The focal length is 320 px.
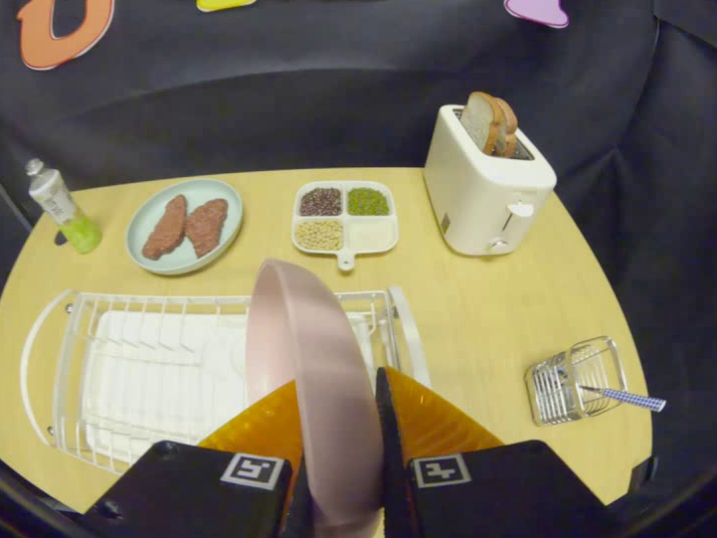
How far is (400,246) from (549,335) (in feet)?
0.920

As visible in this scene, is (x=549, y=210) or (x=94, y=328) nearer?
(x=94, y=328)

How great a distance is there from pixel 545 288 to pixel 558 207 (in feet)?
0.777

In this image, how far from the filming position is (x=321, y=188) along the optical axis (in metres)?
0.557

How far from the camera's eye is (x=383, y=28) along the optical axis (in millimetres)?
417

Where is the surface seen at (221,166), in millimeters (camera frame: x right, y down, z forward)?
(-316, -265, 652)

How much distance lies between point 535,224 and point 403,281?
293 millimetres

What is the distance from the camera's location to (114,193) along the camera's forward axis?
56.8 cm

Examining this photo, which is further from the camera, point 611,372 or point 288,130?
point 288,130

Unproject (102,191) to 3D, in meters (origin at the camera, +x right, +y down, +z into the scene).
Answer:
(-0.631, -0.204, 0.576)

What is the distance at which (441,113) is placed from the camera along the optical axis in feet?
1.453

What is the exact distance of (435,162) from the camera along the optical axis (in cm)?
50.5

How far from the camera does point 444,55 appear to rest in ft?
1.554

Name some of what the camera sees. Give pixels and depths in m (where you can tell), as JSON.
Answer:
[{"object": "spoon", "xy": [623, 396]}, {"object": "tabletop", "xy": [485, 319], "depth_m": 0.418}, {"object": "pink plate", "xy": [306, 349]}, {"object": "small bottle", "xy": [60, 206]}, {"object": "toaster", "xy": [487, 180], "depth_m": 0.355}, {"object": "wire basket", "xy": [577, 381]}]

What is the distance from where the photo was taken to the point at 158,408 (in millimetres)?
301

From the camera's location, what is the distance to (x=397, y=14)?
1.283ft

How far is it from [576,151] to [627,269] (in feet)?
1.420
